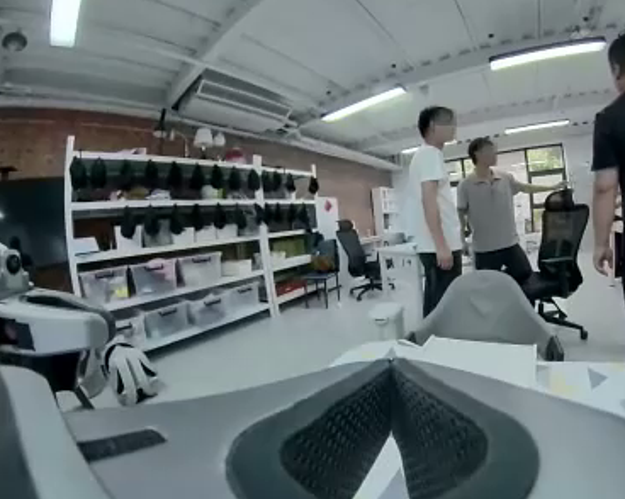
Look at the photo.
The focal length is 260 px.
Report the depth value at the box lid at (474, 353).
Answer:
Approximately 0.45 meters.
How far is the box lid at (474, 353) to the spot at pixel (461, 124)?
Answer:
I get 4.80 meters.
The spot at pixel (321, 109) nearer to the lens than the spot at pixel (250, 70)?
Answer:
no
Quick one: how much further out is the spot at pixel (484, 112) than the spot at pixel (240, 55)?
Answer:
It's 1.05 meters farther away.
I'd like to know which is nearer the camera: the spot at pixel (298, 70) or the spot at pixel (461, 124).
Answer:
Closer: the spot at pixel (298, 70)
